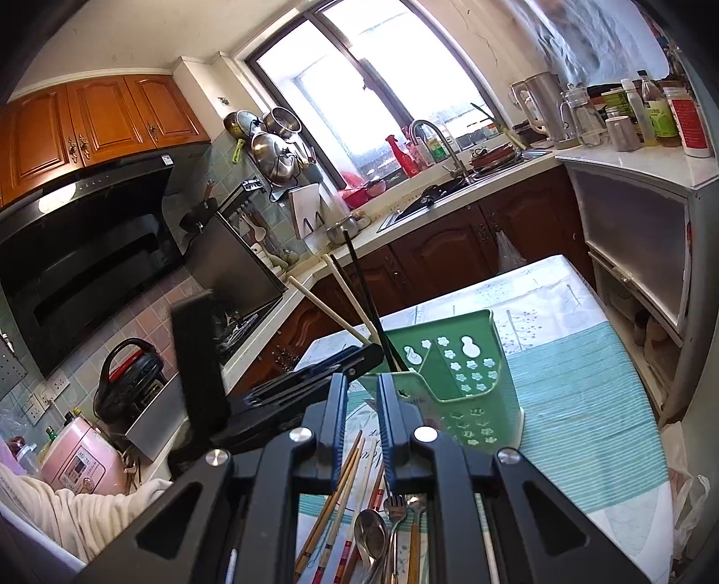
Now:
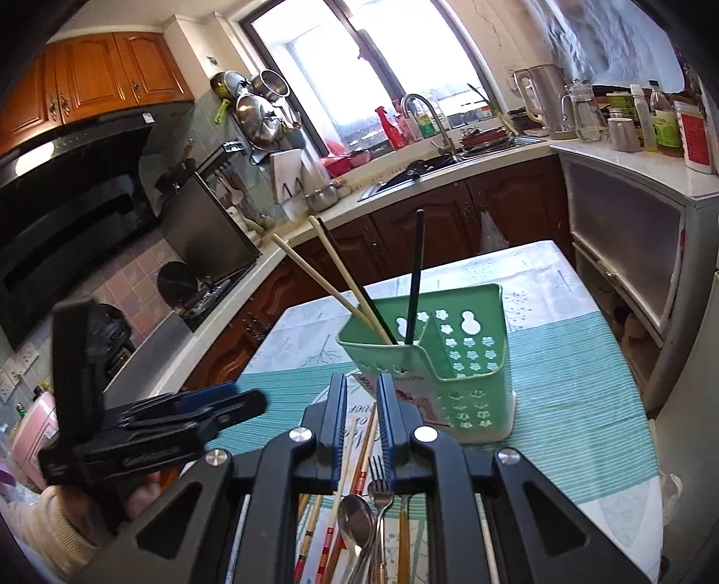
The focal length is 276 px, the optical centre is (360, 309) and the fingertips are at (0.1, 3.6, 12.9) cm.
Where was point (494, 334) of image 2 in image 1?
[493, 355]
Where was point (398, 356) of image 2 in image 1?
[400, 382]
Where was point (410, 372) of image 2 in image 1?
[412, 395]
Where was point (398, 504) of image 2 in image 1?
[411, 518]
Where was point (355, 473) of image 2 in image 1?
[373, 490]
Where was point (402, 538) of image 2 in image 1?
[413, 549]
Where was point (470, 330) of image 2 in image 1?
[471, 353]
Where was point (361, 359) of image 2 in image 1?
[370, 386]
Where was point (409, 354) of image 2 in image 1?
[408, 380]
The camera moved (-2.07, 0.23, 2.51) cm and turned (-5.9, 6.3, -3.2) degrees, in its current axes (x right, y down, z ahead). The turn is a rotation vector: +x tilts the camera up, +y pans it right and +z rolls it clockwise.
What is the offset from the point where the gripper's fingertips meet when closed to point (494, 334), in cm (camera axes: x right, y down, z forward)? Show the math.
In image 1: (493, 355)
Lens distortion: small
With the camera's turn undone = (493, 355) rotated by (5.9, -6.3, 3.2) degrees = (454, 331)
Shift in x = 454 - 494 = -40 px
Pixels from centre = 454 - 360 = 94 px
Depth = (focal length × move right - pixels from centre × move ahead) / shift = (276 × (-2.07) - 94 × 2.51) / (-40) = (-571.32 - 235.94) / (-40) = -807.26 / (-40) = 20.2 cm
Right of the camera ≈ 10.7 cm
Down from the camera ≈ 2.0 cm
Offset = (right, down, depth) - fingertips = (10.7, 2.0, 20.2) - (0.1, 3.6, 12.9) = (10.6, -1.6, 7.3) cm
Between the fingers? no
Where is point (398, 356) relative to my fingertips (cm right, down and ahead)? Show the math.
In image 1: (400, 382)
Lens distortion: small
With the camera's turn undone = (400, 382) rotated by (5.9, -6.3, 3.2) degrees = (366, 353)
Shift in x = 366 - 398 = -32 px
Pixels from centre = 366 - 360 = 6 px
Depth = (focal length × move right - pixels from centre × move ahead) / shift = (276 × (-2.07) - 6 × 2.51) / (-32) = (-571.32 - 15.06) / (-32) = -586.38 / (-32) = 18.3 cm
Right of the camera = (x - centre x) × depth / focal length = (398 - 360) × 18.3 / 276 = 2.5 cm
Down from the camera = (y - centre y) × depth / focal length = (356 - 309) × 18.3 / 276 = 3.1 cm
Offset = (right, down, depth) - fingertips = (2.5, 3.1, 18.3) - (0.1, 3.6, 12.9) = (2.4, -0.5, 5.4) cm
Between the fingers? no
